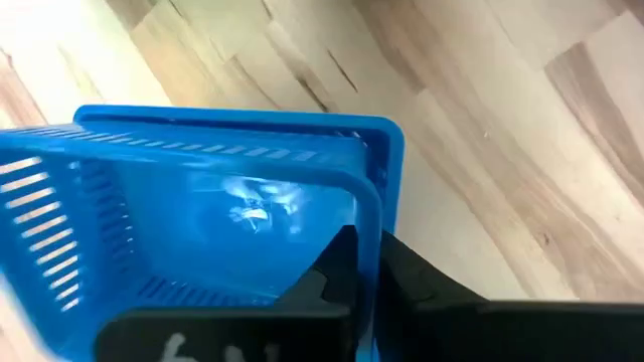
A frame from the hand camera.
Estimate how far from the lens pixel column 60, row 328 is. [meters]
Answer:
0.150 m
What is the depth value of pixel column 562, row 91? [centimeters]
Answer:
16.1 cm
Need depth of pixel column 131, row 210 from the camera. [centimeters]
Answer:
17.5 cm
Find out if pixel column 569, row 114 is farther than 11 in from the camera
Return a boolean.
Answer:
false
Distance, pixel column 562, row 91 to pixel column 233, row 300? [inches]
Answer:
7.8 in
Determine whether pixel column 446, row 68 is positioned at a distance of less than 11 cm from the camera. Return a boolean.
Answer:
false
